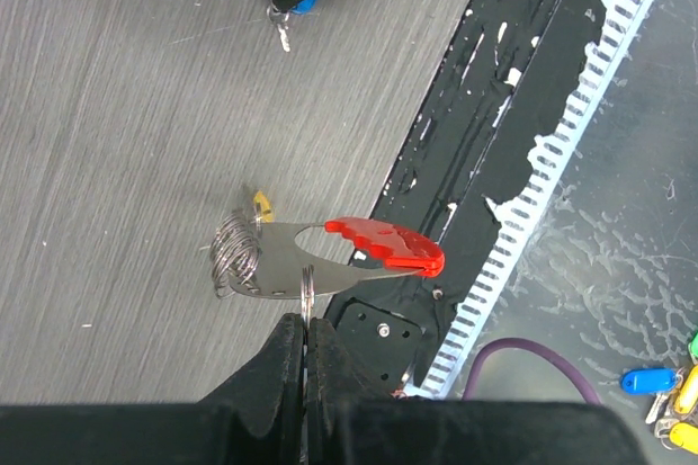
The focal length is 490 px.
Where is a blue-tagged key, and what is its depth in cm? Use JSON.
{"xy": [643, 381], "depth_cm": 42.8}
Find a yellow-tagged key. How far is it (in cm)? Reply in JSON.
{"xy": [690, 390], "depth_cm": 43.2}
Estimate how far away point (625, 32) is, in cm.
36.5
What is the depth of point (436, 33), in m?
0.354
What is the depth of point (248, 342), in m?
0.392
